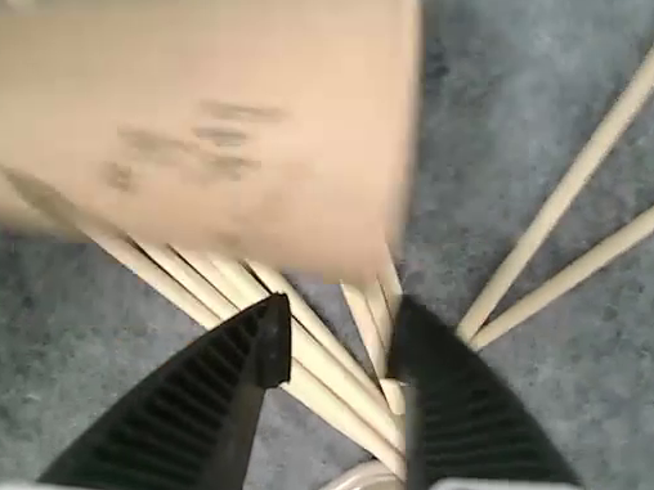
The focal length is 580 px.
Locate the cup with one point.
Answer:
(182,106)

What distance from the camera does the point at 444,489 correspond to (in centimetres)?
7.7

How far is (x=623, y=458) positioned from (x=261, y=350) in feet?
0.598

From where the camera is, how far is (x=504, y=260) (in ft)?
0.655

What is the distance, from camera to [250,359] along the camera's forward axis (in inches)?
4.45

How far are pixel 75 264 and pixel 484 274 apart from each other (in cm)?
13.6

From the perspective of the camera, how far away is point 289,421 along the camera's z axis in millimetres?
211

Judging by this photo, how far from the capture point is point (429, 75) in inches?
7.10

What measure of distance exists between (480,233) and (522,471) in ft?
0.397

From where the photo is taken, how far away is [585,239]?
20.2 cm

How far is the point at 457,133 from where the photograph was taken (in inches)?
7.36

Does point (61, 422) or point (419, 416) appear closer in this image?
point (419, 416)

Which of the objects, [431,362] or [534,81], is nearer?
[431,362]

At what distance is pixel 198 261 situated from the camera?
18.8 centimetres

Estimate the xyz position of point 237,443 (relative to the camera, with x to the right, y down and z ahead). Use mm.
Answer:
(-15, 34, 101)

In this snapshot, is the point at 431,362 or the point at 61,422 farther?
the point at 61,422

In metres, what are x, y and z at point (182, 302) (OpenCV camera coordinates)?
(-0.048, 0.019, 0.193)

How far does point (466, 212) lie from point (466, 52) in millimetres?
52
